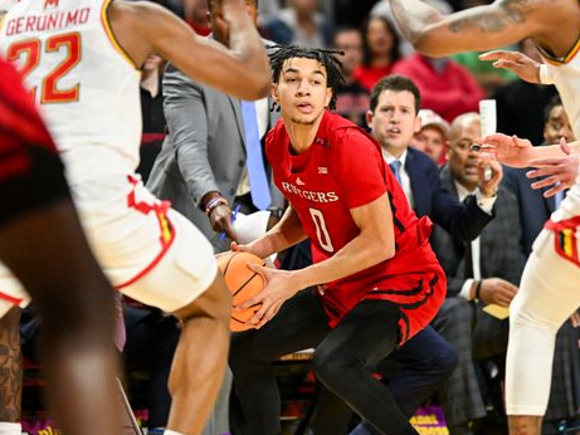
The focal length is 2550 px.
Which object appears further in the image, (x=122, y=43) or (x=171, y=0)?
(x=171, y=0)

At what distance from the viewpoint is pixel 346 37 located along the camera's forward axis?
19607mm

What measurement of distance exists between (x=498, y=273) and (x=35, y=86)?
293 inches

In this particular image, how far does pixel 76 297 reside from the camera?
509 cm

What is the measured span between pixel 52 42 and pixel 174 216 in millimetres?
708

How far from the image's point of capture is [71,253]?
5.07 metres

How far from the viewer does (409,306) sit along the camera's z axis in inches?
441

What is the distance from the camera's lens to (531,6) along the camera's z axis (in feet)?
28.3

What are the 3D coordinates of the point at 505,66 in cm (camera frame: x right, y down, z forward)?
(84, -59, 993)

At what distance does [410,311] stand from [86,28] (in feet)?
10.8

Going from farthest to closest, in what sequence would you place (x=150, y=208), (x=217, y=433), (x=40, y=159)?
1. (x=217, y=433)
2. (x=150, y=208)
3. (x=40, y=159)

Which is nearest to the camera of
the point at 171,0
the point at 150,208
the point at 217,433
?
the point at 150,208

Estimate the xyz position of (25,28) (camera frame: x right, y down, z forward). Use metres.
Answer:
(-0.89, -0.64, 8.57)

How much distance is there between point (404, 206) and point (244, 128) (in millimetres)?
2359

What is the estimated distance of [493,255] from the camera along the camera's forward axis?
51.1ft

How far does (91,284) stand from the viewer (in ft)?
16.8

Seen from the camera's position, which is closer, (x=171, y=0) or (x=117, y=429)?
(x=117, y=429)

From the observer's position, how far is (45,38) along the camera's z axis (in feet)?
27.8

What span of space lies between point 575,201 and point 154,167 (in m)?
5.67

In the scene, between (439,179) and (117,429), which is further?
(439,179)

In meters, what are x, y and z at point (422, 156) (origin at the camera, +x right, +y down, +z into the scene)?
(0.76, -0.35, 14.67)

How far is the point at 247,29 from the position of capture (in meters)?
7.87

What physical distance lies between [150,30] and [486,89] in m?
13.0
